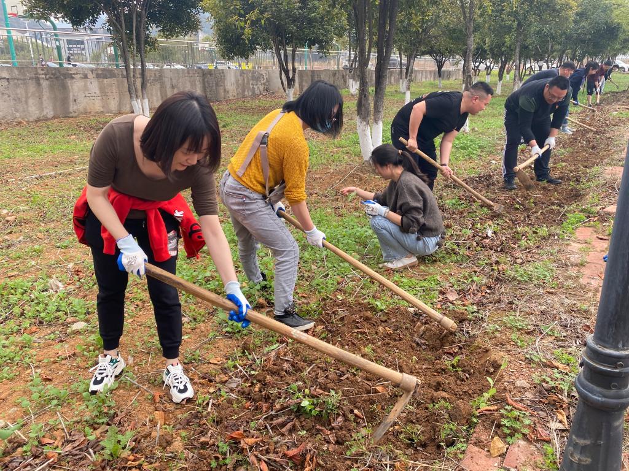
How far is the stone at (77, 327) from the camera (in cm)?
330.3
